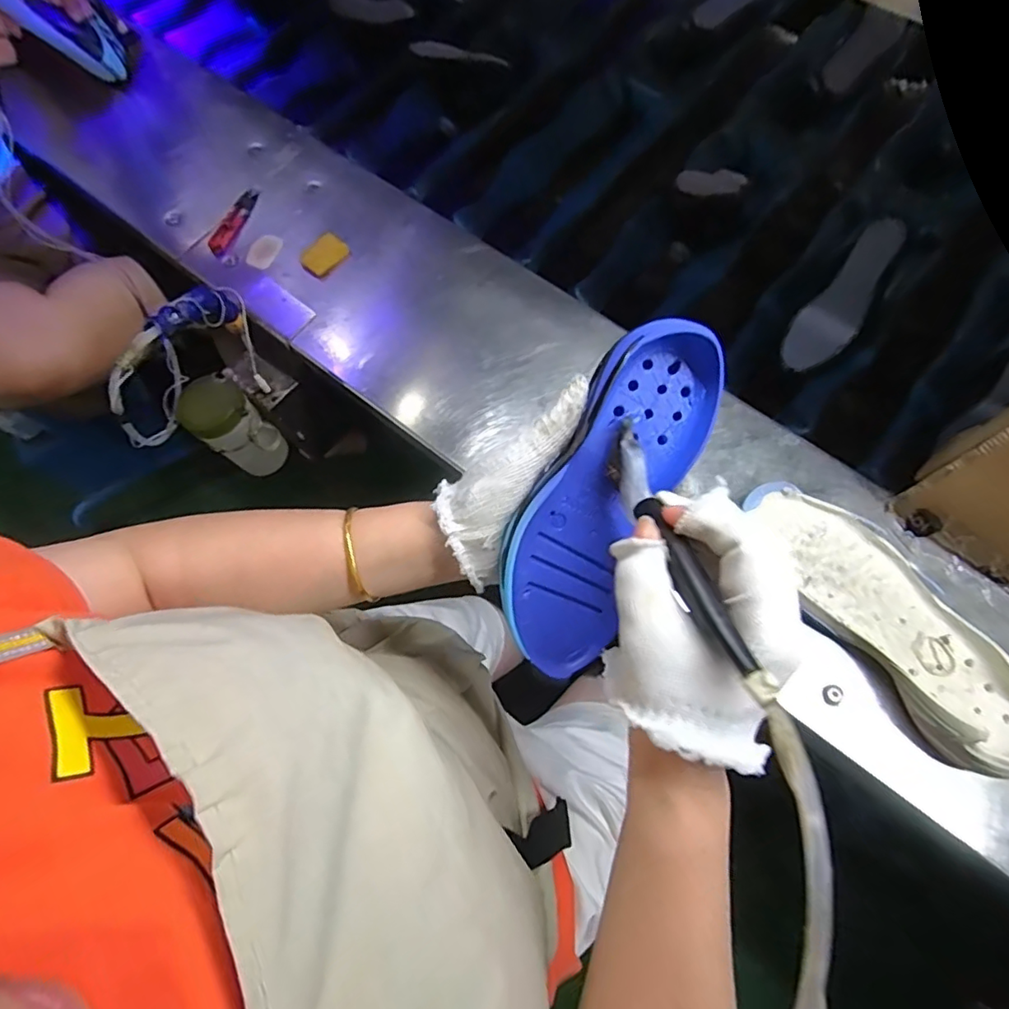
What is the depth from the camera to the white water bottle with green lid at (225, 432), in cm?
68.7
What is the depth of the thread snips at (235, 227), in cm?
67.5
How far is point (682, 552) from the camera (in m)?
0.26
